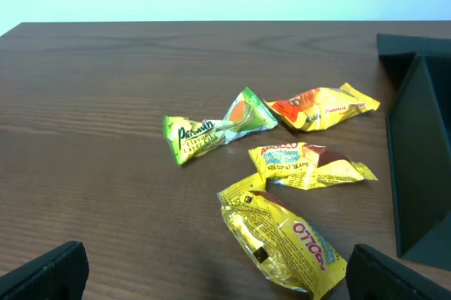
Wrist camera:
1. If the gripper drifted off the Apollo packet at x=322, y=106 and ended up over the green packet at x=193, y=136, which way did it drift, right or left?
Left
2. If one person said the yellow packet at x=297, y=259 is left of the green packet at x=193, y=136 and another said the green packet at x=193, y=136 is left of the yellow packet at x=297, y=259, which claim would be wrong, the first claim or the second claim?
The first claim
3. Trimming the picture strip by strip from its bottom, does the green packet at x=193, y=136 survive longer than the yellow packet at x=297, y=259?
Yes
4. If the camera pans right, will the yellow packet at x=297, y=259 drift toward the middle of the frame?
Yes
5. Would a camera move just long enough to touch the Apollo packet at x=322, y=106 be too short to touch the yellow packet at x=297, y=259?
No
